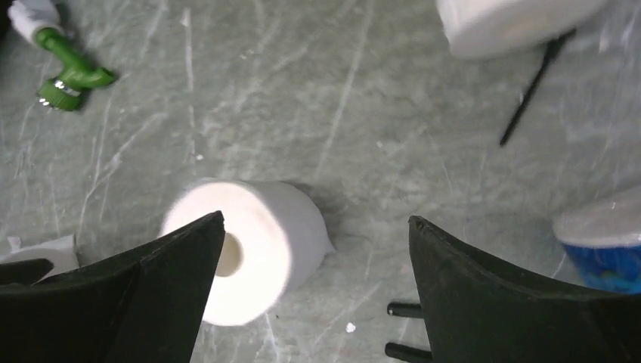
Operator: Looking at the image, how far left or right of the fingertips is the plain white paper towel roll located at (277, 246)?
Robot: 1.2 in to the left
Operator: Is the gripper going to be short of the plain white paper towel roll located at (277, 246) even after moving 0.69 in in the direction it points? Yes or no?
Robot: yes
